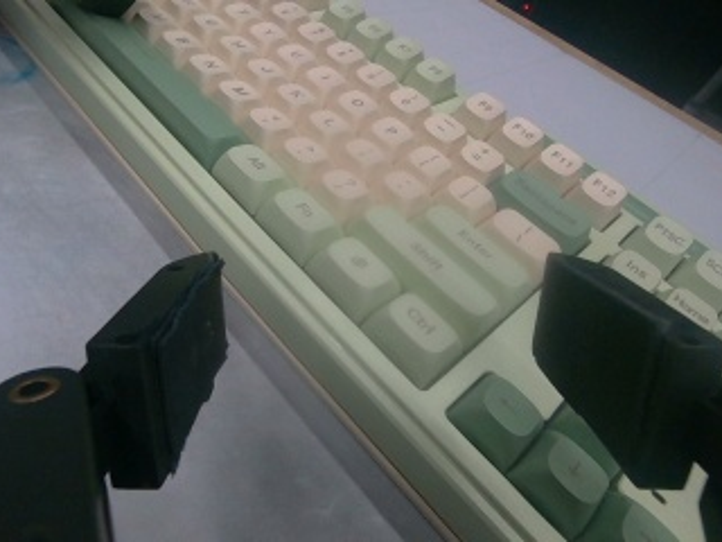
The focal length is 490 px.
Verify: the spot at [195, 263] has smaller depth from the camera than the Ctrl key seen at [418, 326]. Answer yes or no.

yes

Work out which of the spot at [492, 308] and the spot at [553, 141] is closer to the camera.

the spot at [492, 308]

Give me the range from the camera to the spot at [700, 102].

roughly 134.7 centimetres

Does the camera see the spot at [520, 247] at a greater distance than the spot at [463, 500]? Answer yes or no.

yes

